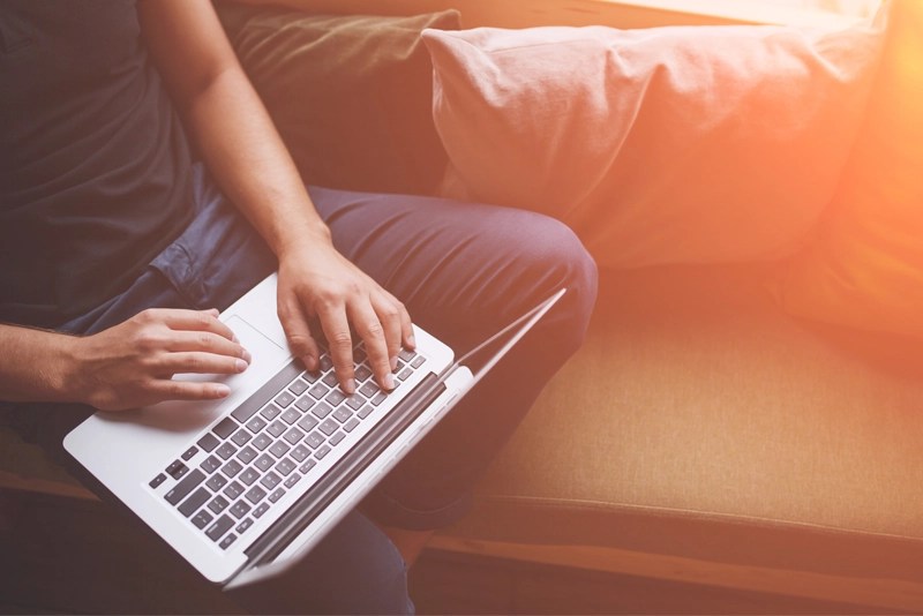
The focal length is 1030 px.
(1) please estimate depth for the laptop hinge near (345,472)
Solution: 98.9 cm
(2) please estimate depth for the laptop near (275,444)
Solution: 101.0 cm
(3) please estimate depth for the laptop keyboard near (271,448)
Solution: 100.8 cm
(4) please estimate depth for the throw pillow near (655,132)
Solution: 113.1 cm
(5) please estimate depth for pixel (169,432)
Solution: 100.0 cm
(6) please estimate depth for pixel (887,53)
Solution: 111.7 cm
